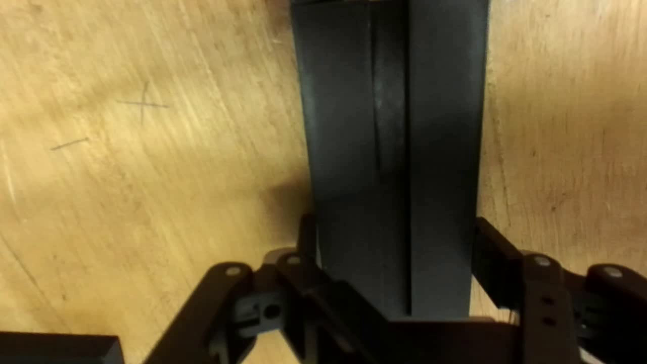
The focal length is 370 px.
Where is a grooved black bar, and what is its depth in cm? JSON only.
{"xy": [448, 21], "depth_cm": 12.4}
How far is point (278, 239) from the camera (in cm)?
17.2
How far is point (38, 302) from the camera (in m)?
0.189
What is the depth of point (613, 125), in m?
0.148
